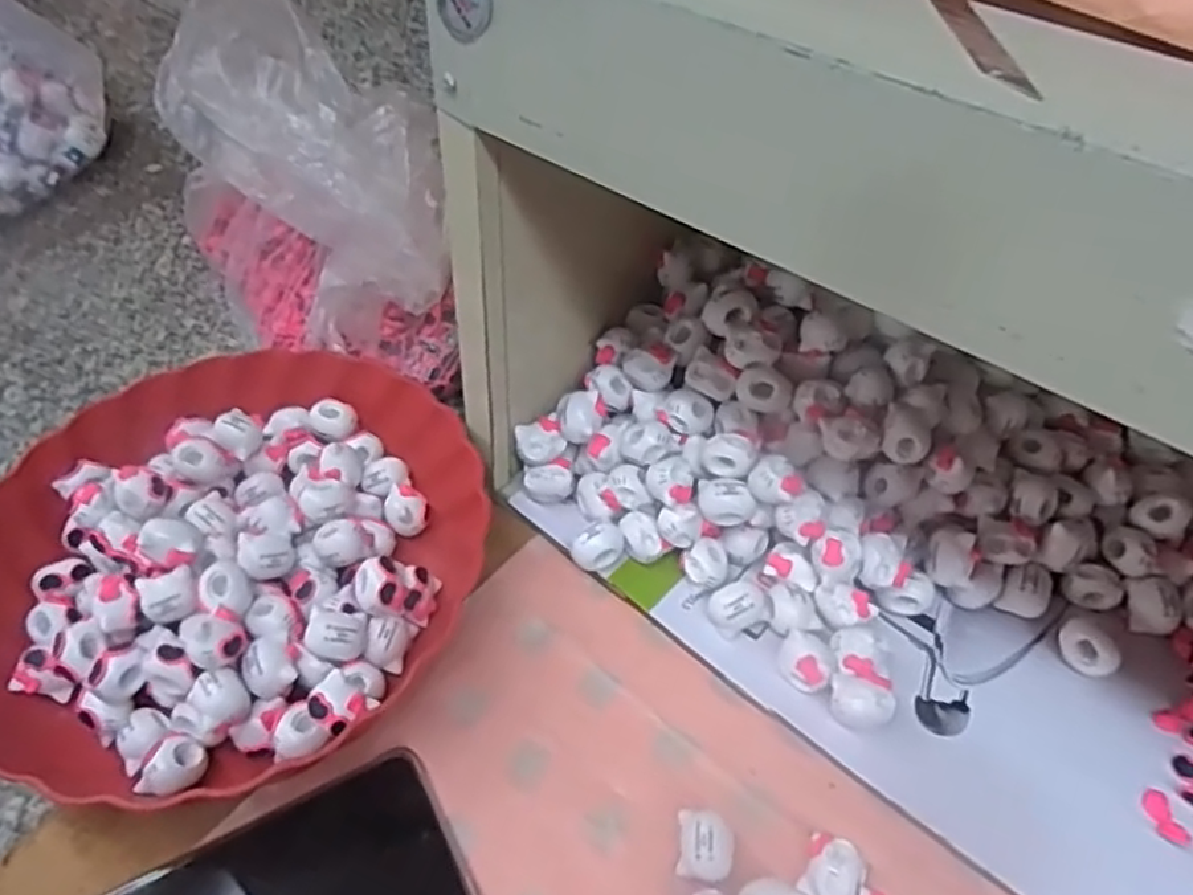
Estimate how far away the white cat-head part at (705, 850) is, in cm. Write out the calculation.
Edges: (706, 809), (706, 882)
Actual size ~ 2.9 cm
Size in the image = 882 - 809 = 73 px
Focal length ~ 870 px
Depth = focal length * actual size / size in the image = 870 * 2.9 / 73 = 34.6 cm
